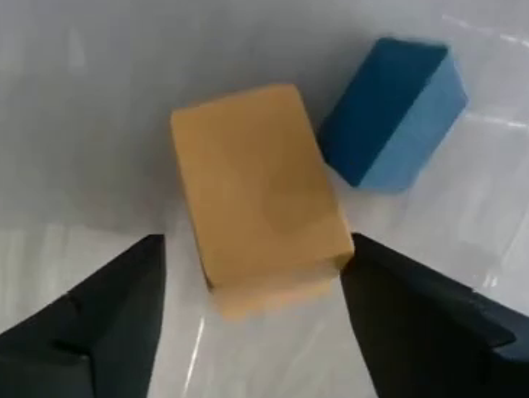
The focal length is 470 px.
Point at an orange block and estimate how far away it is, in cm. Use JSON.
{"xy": [257, 197], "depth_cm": 8.8}
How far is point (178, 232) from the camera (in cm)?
12.1
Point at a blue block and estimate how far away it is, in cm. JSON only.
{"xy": [393, 113], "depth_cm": 9.5}
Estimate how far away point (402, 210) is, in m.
0.127
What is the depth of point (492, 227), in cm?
13.2
